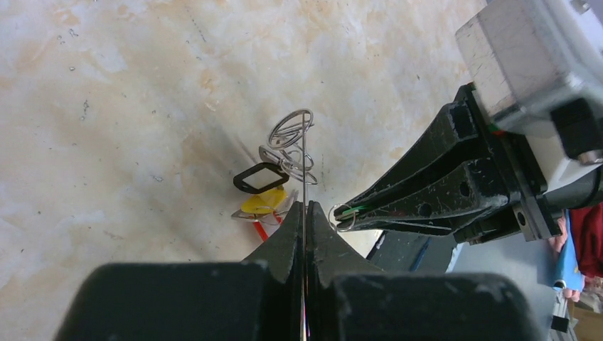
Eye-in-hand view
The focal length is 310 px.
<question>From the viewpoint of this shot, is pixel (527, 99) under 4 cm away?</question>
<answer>No.</answer>
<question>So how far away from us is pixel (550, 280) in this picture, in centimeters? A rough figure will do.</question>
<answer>62 cm from the camera.</answer>
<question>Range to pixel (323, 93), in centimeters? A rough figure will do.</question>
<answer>Estimated at 27 cm.</answer>
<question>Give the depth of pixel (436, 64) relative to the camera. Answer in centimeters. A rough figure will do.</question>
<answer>Close to 40 cm.</answer>
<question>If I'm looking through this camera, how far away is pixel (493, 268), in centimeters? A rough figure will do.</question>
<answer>Maybe 46 cm.</answer>
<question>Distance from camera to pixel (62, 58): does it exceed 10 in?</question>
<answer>No.</answer>
